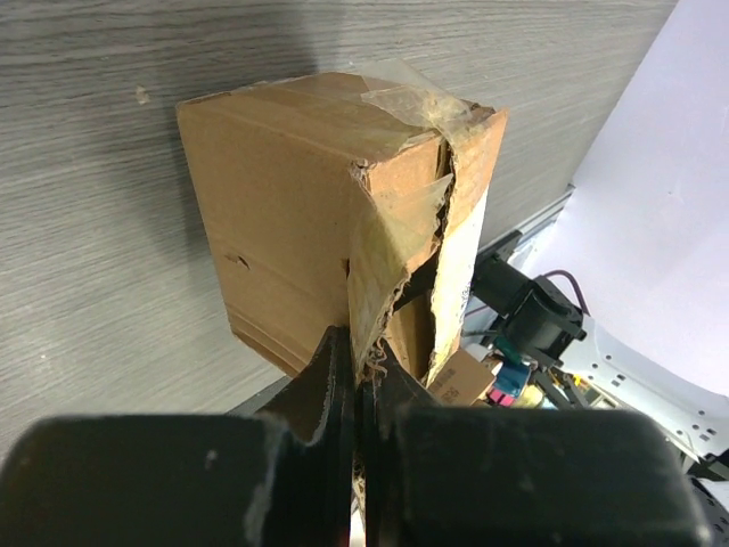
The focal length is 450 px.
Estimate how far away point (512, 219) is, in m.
0.610
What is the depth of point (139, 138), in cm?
16.0
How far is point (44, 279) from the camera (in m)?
0.165
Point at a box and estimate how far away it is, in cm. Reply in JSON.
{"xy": [330, 196], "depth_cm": 12.0}
